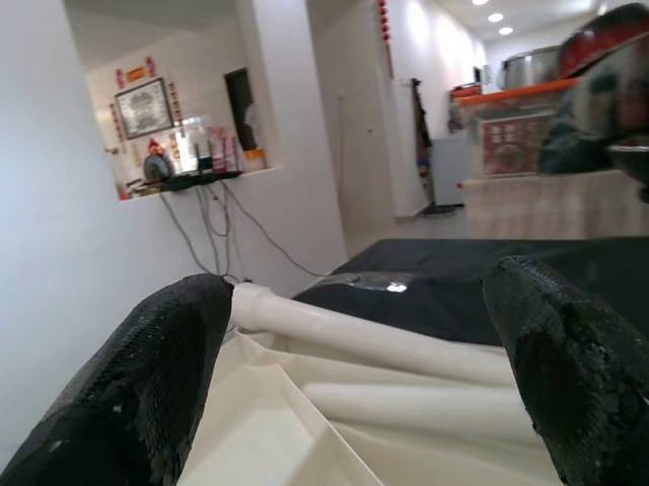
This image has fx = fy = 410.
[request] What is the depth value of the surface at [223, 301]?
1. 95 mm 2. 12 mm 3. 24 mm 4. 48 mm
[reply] 1
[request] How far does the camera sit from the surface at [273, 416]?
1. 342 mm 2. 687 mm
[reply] 1
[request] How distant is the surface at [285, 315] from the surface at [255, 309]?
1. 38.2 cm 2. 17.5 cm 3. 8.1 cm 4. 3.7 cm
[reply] 4
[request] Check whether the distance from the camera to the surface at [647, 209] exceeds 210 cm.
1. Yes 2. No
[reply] 2
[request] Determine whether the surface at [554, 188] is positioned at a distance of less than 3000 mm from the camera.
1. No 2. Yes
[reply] 2
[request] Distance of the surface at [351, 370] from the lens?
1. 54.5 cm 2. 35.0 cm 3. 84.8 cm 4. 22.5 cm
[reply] 2
